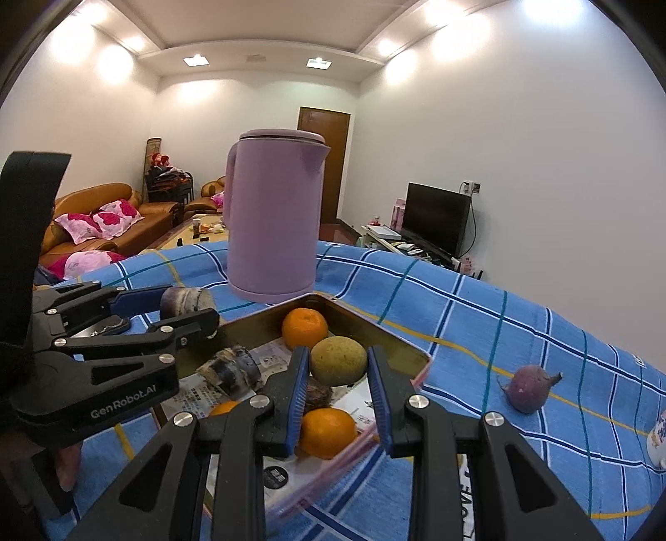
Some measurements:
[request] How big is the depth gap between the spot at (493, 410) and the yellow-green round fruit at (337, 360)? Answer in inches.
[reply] 3.5 inches.
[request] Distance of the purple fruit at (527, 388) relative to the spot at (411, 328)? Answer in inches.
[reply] 6.5 inches.
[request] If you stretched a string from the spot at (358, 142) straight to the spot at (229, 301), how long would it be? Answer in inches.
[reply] 159.1 inches.
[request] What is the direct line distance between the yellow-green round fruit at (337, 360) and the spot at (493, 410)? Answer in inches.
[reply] 7.9 inches.
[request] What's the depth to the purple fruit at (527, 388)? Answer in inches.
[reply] 7.2 inches.
